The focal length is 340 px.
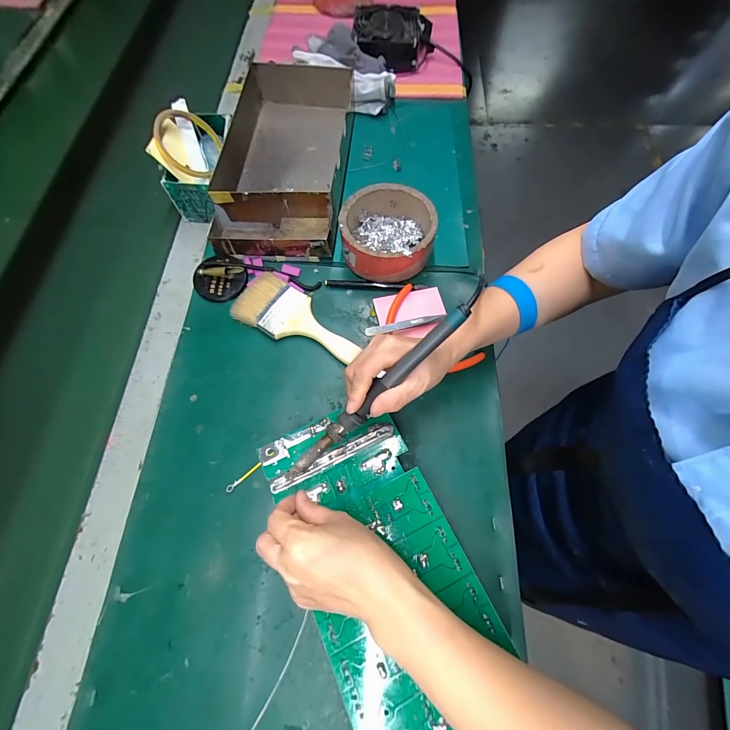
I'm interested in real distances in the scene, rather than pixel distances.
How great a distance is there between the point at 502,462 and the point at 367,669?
0.221 m

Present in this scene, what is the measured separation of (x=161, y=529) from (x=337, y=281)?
0.341m

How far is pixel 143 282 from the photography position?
0.592 metres

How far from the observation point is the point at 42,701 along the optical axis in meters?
0.289

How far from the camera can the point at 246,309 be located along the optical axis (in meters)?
0.418

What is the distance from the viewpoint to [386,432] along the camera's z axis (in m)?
0.322

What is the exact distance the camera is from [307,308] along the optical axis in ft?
1.388

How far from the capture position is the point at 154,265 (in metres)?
0.596

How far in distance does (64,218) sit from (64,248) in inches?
1.87

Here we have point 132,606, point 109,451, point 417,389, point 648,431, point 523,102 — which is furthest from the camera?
point 523,102

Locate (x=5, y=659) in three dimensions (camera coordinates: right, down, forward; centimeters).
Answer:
(-45.5, 37.3, 42.5)

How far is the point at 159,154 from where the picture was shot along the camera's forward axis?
0.428 m

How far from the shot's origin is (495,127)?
174.6 centimetres

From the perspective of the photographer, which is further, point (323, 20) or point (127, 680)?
point (323, 20)

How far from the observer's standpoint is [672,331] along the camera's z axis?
0.205 meters

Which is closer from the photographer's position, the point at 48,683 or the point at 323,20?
the point at 48,683

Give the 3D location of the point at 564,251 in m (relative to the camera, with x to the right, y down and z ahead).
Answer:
(0.192, -0.109, 0.323)

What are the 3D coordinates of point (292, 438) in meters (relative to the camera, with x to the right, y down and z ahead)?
(-0.070, 0.071, 0.324)

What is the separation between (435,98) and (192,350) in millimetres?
595

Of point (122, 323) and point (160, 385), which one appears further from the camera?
point (122, 323)

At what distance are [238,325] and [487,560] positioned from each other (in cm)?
38.4

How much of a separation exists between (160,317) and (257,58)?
59.3 centimetres

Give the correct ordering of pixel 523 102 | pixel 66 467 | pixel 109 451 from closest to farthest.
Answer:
pixel 109 451 < pixel 66 467 < pixel 523 102
